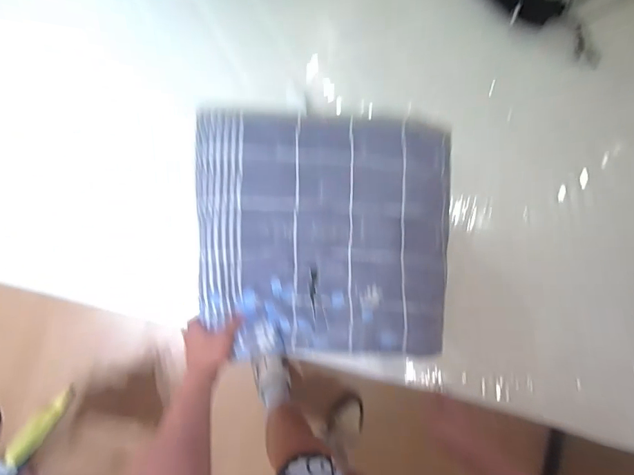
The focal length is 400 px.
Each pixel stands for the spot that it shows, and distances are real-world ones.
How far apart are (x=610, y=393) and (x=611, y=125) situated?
2.099 feet

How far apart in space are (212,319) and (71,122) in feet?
2.519

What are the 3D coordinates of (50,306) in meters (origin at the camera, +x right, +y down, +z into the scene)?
(-0.848, 0.218, 1.265)

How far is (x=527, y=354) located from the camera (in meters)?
0.877

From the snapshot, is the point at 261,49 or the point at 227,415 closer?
the point at 261,49

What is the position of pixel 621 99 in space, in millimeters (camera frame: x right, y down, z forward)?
(748, -340, 976)

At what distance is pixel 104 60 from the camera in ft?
3.566

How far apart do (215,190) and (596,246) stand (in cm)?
88.4

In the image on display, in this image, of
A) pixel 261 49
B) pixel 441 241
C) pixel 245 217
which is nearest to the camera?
pixel 245 217

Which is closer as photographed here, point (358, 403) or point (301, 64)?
point (301, 64)

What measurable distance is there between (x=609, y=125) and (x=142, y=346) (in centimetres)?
146.6

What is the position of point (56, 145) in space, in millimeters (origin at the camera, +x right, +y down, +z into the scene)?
(-676, -239, 1032)

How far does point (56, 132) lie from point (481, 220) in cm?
108.0

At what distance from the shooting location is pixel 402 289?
27.21 inches

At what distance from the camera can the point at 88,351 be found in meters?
1.248

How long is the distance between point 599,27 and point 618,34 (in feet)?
0.153

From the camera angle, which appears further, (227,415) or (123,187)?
(227,415)

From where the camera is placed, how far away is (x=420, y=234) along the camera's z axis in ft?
2.353

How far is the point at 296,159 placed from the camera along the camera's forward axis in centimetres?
68.4

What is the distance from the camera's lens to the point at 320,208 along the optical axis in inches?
26.97

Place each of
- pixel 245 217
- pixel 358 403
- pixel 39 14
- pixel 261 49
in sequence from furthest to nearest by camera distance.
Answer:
pixel 358 403, pixel 39 14, pixel 261 49, pixel 245 217

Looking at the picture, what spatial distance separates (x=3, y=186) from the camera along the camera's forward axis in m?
0.945

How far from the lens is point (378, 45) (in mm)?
895
